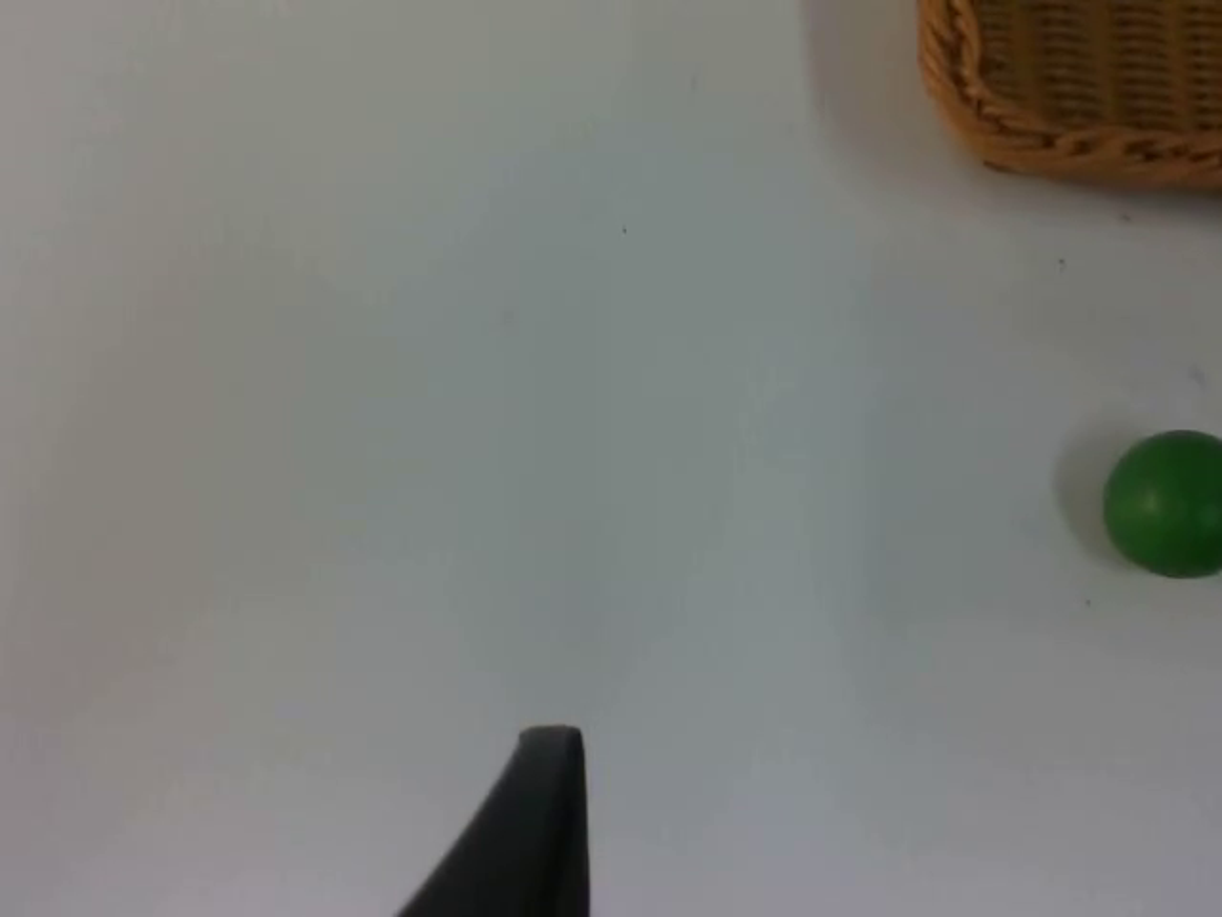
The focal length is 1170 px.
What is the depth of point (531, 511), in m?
0.363
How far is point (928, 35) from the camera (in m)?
0.361
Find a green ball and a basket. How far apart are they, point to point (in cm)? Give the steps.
Green ball: pixel (1165, 501), depth ≈ 34.4 cm
Basket: pixel (1070, 98), depth ≈ 40.0 cm
Gap across the image ≈ 13.6 cm
Depth gap = 40.0 − 34.4 = 5.6 cm
Straight-line distance = √(gap across the image² + depth gap²) = √(13.6² + 5.6²) = 14.7 cm
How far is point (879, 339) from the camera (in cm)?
38.8
